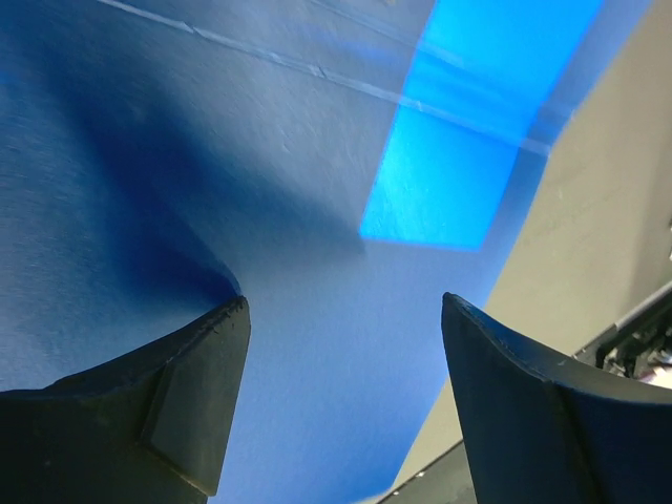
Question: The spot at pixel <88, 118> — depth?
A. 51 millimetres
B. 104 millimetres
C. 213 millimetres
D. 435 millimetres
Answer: B. 104 millimetres

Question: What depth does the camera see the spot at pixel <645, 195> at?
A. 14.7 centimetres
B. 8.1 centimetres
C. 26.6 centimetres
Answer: C. 26.6 centimetres

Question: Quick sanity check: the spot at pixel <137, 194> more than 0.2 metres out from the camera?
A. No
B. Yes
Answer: A. No

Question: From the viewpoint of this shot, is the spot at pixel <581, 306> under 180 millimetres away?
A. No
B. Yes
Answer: A. No

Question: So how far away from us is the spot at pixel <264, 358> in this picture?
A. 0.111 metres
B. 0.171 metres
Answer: B. 0.171 metres

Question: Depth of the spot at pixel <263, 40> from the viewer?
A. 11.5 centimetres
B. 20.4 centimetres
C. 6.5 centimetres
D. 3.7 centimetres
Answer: A. 11.5 centimetres

